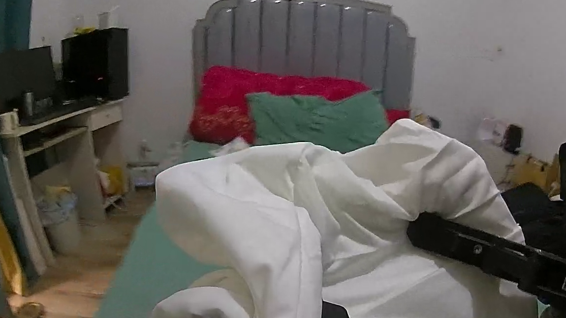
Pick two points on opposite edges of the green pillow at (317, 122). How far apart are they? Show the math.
Physical size ≈ 61.7 cm
Edges: (255, 123), (387, 121)
Size in pixels = sqrt((387 - 255)^2 + (123 - 121)^2) = 132 px
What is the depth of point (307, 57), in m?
1.778
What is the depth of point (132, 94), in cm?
173.9
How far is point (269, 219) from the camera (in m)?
0.102
